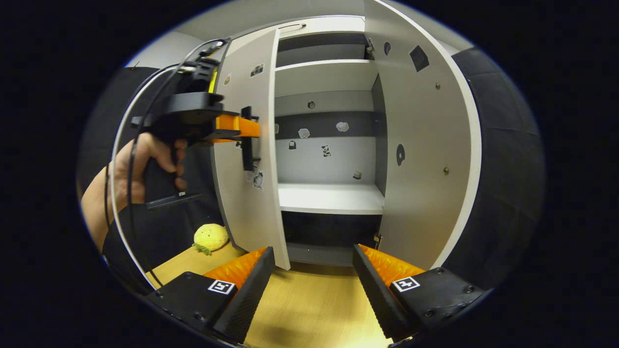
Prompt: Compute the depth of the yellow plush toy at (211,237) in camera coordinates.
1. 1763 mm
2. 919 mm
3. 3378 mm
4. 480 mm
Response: 4

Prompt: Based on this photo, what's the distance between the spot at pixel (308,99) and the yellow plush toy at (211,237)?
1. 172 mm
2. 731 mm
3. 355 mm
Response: 2

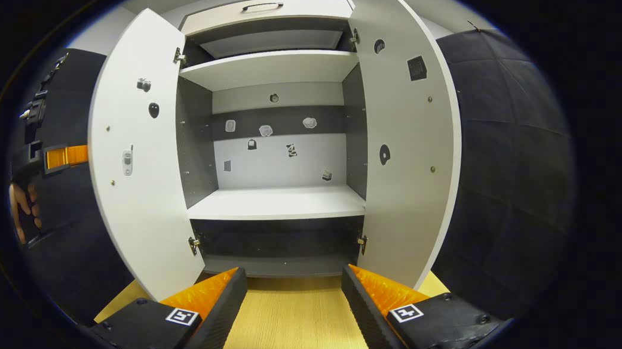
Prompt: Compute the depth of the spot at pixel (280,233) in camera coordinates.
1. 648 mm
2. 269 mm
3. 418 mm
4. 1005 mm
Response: 1

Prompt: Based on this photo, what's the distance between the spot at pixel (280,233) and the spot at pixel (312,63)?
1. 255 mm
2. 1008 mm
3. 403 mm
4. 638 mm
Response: 4

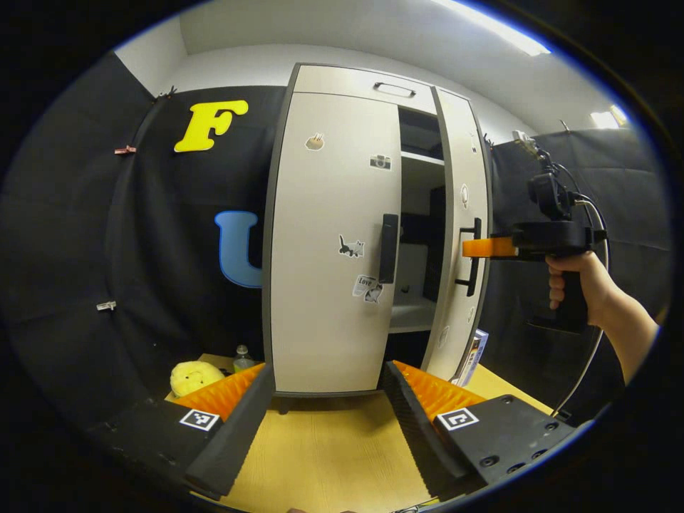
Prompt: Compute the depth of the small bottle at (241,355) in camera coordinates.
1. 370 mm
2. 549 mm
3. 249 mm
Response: 2

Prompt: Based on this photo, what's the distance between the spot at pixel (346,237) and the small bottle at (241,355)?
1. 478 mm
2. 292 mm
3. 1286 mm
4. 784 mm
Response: 1

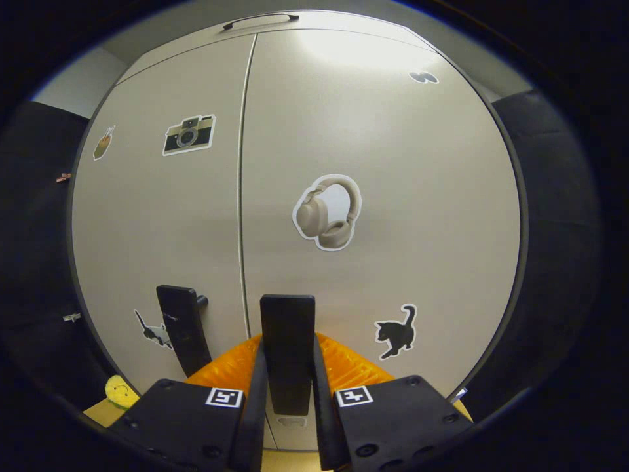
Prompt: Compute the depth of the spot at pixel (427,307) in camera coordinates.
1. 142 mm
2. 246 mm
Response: 1

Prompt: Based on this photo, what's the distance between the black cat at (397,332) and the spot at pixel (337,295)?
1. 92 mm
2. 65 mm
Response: 2

